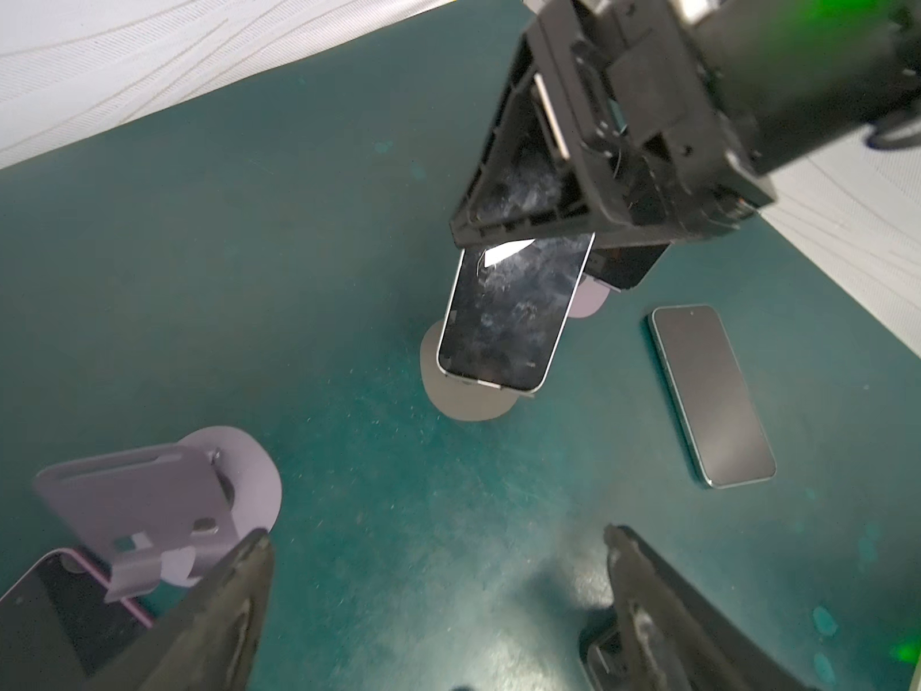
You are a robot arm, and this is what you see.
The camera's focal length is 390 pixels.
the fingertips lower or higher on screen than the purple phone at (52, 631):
higher
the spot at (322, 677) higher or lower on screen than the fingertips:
lower
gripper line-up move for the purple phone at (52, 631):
left 21.0 centimeters and down 14.2 centimeters
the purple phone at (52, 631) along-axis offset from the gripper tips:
5.6 centimeters
